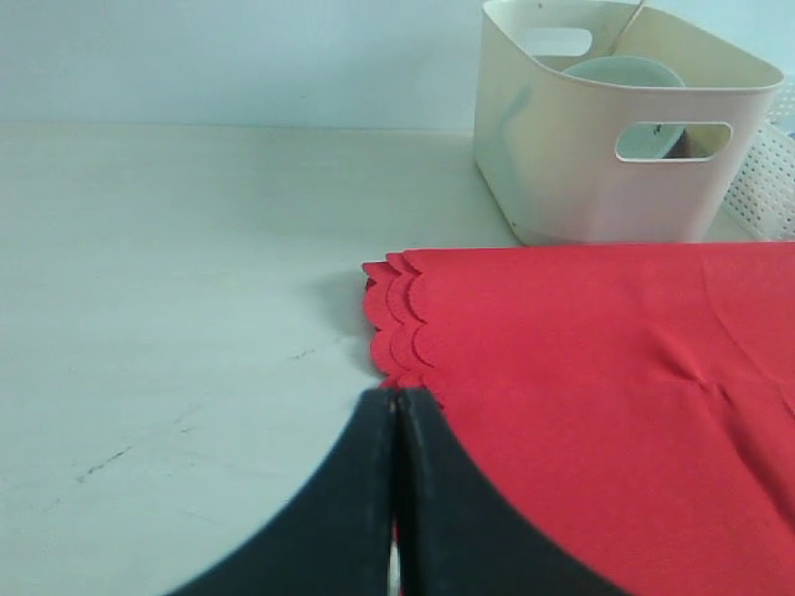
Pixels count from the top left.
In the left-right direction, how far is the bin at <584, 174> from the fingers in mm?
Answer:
Approximately 128 millimeters right.
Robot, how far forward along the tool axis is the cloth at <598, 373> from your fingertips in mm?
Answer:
Estimated 224 millimeters.
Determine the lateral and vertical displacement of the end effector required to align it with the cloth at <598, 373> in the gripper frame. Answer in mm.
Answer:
The gripper should go 121 millimeters right and 116 millimeters down.
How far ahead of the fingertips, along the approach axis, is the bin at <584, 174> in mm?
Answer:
317 millimeters along the approach axis.
